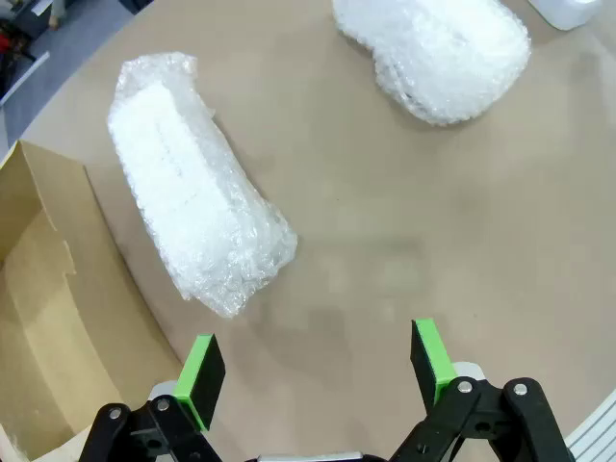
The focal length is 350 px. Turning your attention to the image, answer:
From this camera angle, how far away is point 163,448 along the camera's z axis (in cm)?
8.6

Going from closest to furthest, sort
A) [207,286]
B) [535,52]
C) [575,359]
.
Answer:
1. [207,286]
2. [575,359]
3. [535,52]

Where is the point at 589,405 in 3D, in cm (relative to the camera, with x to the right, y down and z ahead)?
(23.5, 14.3, 20.2)

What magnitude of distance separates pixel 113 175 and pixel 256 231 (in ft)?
0.627

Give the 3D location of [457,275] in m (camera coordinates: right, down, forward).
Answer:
(0.104, 0.028, 0.233)

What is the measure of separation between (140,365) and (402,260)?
0.198 metres

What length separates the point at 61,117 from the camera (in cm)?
31.0

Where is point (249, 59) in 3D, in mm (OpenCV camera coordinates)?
(-54, -155, 276)

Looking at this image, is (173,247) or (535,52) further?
(535,52)

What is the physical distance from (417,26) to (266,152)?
145 millimetres

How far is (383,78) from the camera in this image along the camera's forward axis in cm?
22.8

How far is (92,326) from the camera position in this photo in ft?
0.622

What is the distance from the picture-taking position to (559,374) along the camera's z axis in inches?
8.31

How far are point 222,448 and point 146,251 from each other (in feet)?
0.579

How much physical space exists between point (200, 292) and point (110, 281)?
11.7 centimetres

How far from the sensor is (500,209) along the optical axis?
23.3 cm

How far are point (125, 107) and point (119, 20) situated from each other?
76.96 inches

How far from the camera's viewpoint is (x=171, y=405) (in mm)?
90

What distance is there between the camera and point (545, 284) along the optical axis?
22.1cm

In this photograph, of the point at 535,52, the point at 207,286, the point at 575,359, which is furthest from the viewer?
the point at 535,52

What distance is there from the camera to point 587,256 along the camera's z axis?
216mm

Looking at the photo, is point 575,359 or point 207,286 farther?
point 575,359

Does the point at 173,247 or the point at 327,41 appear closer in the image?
the point at 173,247
